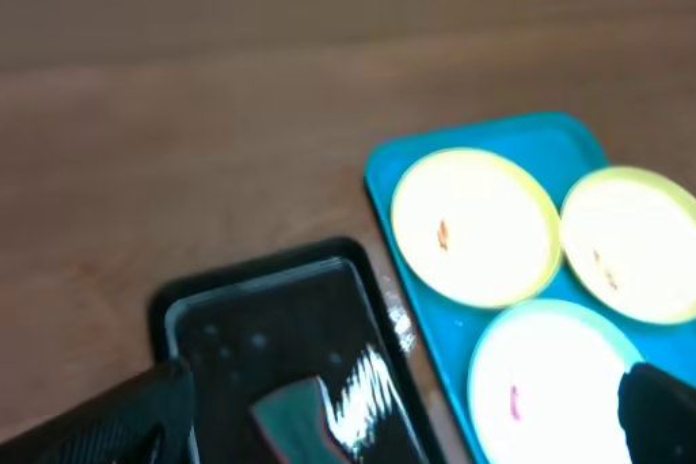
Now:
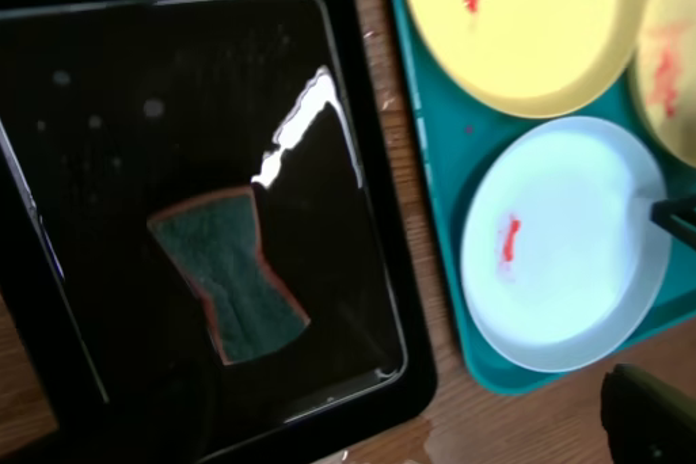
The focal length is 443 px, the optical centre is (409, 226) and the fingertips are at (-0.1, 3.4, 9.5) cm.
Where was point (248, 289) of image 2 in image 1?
[316, 451]
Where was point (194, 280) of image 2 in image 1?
[278, 446]
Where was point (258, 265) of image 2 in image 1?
[323, 431]
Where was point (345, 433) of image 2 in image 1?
out of view
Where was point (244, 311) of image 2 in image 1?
out of view
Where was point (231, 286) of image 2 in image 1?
[303, 449]
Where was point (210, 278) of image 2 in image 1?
[290, 444]
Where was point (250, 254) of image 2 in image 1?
[317, 425]
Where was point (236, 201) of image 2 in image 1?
[309, 384]
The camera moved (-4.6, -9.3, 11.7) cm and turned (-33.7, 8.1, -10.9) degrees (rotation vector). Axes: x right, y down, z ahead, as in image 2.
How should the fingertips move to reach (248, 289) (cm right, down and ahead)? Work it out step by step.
Match in image 1: (316, 451)
Lens distortion: small
With the camera's turn undone = (316, 451) rotated by (33.7, -8.1, 10.9) degrees = (244, 152)
Parallax in y = 152 - 289 = -137 px
Pixels from centre = 152 - 226 = -74 px
Depth = (focal length · move down - pixels from centre · move ahead) / parallax = (443 · (-9.3) - (-74) · 11.7) / (-137) = (-4119.9 - (-865.8)) / (-137) = -3254.1 / (-137) = 23.8 cm
Right of the camera = (x - centre x) · depth / focal length = (248 - 409) · 23.8 / 443 = -8.6 cm
Down from the camera = (y - centre y) · depth / focal length = (289 - 226) · 23.8 / 443 = 3.4 cm
Offset = (right, down, depth) - fingertips = (-8.6, 3.4, 23.8) - (-0.1, 3.4, 9.5) = (-8.5, 0.0, 14.3) cm
Is that point where the fingertips would close? no
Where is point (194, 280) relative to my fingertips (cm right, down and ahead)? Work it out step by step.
Match in image 1: (278, 446)
Lens distortion: small
With the camera's turn undone = (278, 446) rotated by (33.7, -8.1, 10.9) degrees = (206, 141)
Parallax in y = 141 - 280 = -139 px
Pixels from centre = 141 - 226 = -85 px
Depth = (focal length · move down - pixels from centre · move ahead) / parallax = (443 · (-9.3) - (-85) · 11.7) / (-139) = (-4119.9 - (-994.5)) / (-139) = -3125.4 / (-139) = 22.5 cm
Right of the camera = (x - centre x) · depth / focal length = (194 - 409) · 22.5 / 443 = -10.9 cm
Down from the camera = (y - centre y) · depth / focal length = (280 - 226) · 22.5 / 443 = 2.7 cm
Offset = (right, down, depth) - fingertips = (-10.9, 2.7, 22.5) - (-0.1, 3.4, 9.5) = (-10.8, -0.7, 13.0) cm
Is that point where the fingertips would close? no
